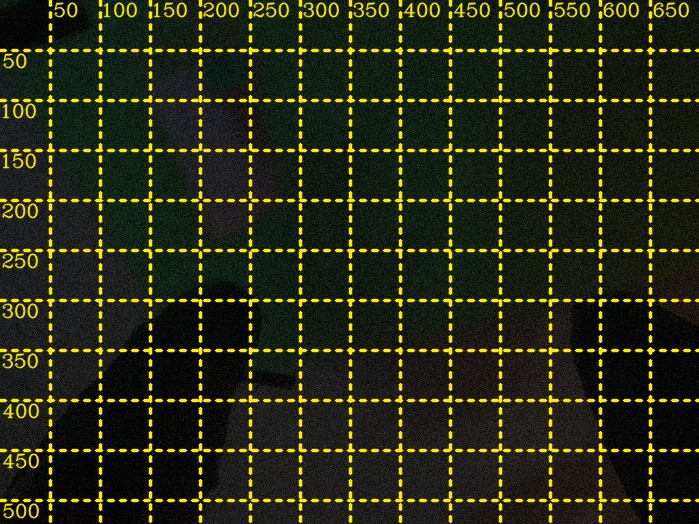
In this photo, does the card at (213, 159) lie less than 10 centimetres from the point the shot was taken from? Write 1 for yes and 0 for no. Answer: 0
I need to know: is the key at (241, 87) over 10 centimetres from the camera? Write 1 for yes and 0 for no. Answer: 1
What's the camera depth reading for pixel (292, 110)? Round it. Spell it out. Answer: twenty-seven centimetres
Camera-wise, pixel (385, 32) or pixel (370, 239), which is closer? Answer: pixel (385, 32)
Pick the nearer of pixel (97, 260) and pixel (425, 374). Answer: pixel (97, 260)
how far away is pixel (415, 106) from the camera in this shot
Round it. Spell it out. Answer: twenty-seven centimetres
